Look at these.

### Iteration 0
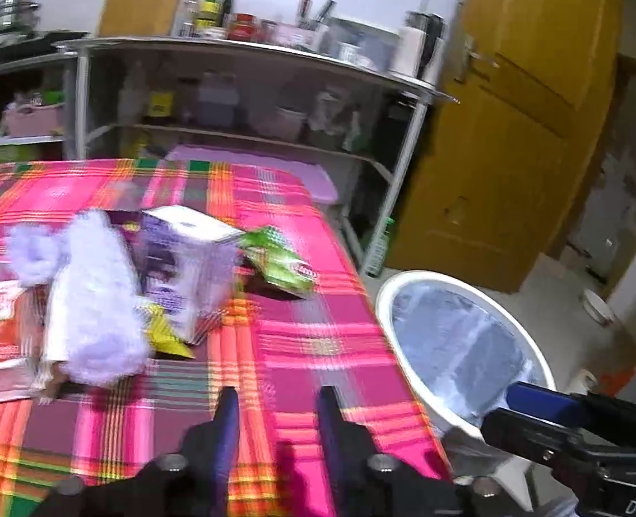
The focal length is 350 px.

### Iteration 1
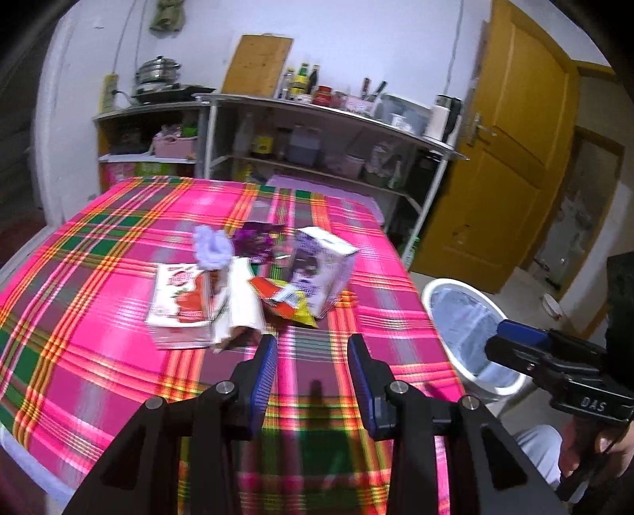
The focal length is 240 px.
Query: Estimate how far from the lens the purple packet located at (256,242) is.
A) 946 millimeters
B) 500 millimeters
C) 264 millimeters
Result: C
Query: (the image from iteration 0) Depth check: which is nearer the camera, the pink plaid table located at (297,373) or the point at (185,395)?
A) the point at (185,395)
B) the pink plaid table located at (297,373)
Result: A
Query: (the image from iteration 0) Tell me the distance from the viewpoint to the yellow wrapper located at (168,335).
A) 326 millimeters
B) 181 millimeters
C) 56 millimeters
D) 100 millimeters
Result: B
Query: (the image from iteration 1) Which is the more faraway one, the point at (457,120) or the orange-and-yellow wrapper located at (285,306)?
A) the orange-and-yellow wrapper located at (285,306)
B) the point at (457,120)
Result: B
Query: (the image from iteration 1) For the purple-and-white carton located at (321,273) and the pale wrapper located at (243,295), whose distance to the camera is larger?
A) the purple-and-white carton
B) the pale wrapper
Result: A
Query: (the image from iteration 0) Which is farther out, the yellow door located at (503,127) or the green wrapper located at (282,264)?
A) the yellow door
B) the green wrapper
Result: A
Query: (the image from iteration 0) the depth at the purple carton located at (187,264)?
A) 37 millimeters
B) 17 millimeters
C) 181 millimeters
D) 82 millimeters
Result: C
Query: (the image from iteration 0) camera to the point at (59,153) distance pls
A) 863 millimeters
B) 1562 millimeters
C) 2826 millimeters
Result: A
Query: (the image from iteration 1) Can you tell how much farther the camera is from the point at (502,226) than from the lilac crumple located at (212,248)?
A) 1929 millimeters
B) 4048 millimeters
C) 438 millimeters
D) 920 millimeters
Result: D
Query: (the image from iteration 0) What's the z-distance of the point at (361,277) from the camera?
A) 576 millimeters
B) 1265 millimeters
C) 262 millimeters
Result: B
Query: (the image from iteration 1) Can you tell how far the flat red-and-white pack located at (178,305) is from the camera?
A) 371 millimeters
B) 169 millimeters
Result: B
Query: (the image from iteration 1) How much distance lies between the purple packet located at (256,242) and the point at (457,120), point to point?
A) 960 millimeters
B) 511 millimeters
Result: A
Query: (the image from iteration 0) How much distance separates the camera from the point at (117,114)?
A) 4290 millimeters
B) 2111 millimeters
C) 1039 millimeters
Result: C
